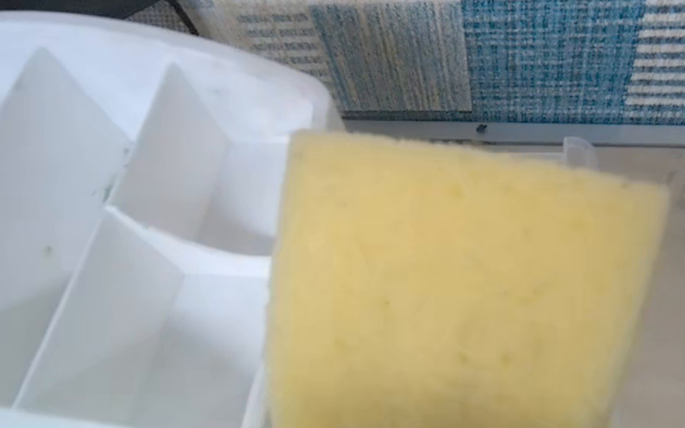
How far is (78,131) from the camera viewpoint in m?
0.239

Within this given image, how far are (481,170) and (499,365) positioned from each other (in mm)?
35

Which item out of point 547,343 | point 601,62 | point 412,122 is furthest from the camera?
point 412,122

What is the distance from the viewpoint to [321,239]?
0.103 metres

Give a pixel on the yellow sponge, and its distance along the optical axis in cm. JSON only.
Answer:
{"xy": [463, 297], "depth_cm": 9.5}

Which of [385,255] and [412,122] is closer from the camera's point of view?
[385,255]

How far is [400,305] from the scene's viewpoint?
0.321 ft

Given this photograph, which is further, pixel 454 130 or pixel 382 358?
pixel 454 130

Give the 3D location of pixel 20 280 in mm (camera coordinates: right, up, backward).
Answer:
(-113, -24, -217)

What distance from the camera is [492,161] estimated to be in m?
0.099

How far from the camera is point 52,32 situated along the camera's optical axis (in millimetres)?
235

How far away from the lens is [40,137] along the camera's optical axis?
9.06 inches

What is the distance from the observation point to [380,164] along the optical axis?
103 mm

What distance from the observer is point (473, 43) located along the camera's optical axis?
1.467 feet

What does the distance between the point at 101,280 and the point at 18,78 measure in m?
0.084

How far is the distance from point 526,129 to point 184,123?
35.2cm

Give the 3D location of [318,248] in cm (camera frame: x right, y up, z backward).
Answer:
(-0.4, -0.6, -10.3)

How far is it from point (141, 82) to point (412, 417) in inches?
7.30
